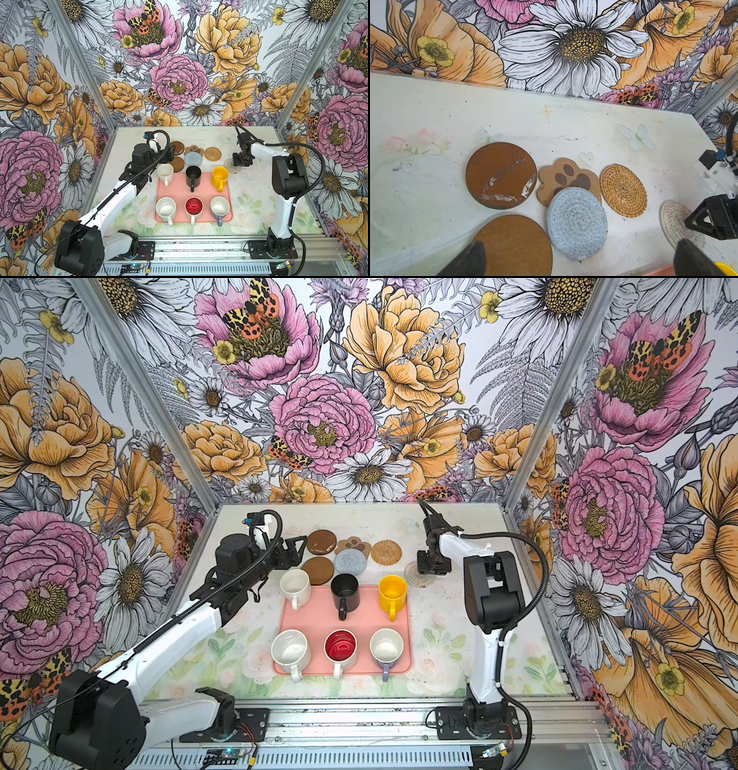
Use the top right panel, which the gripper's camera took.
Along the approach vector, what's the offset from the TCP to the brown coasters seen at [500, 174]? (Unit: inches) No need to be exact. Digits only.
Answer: 9
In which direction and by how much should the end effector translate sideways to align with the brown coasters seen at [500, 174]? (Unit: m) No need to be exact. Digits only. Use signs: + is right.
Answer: -0.13
